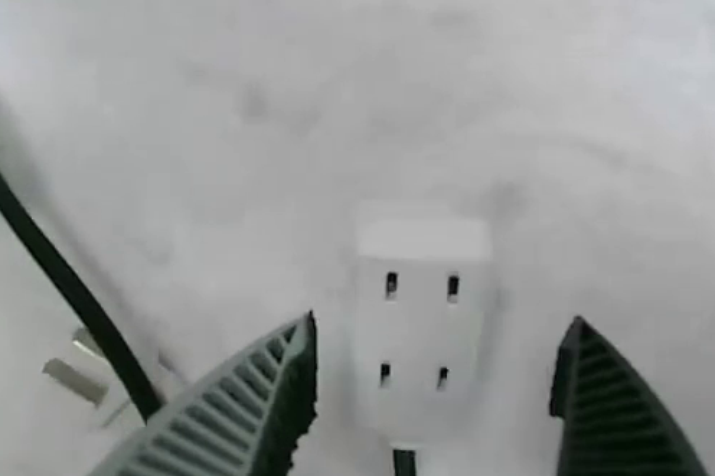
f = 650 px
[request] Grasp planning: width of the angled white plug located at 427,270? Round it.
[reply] Approximately 1 inch
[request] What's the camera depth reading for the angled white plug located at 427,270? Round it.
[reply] Approximately 6 inches
